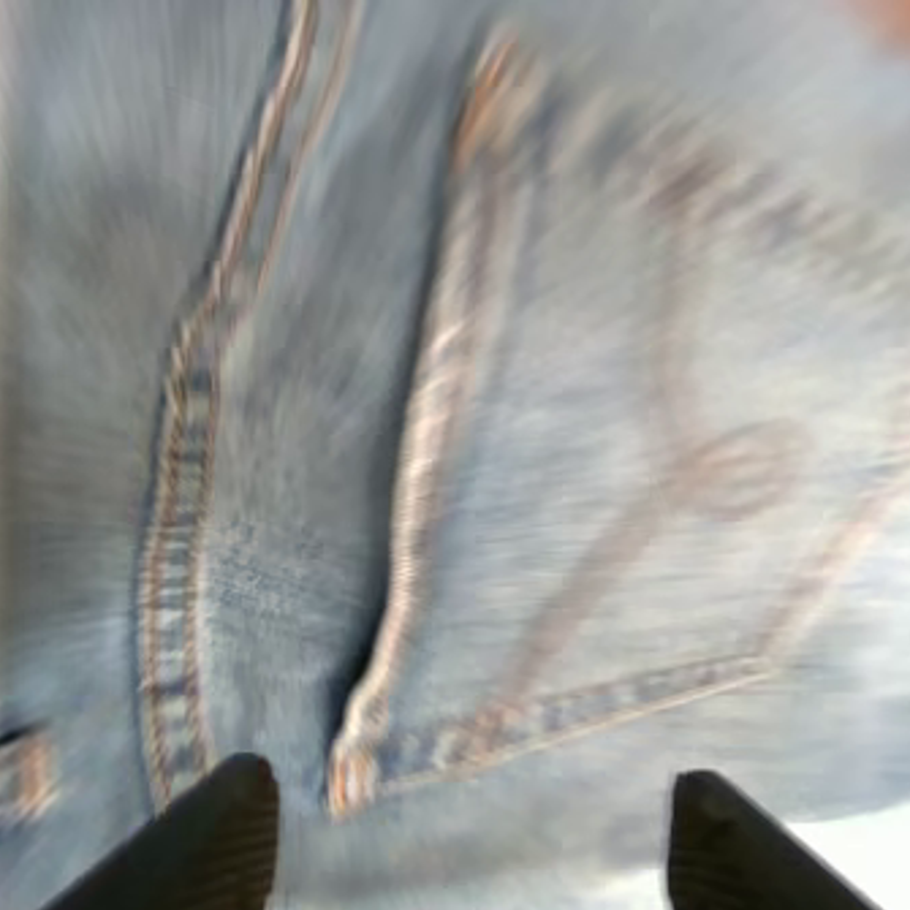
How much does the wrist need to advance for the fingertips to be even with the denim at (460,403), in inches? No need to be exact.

around 4 inches

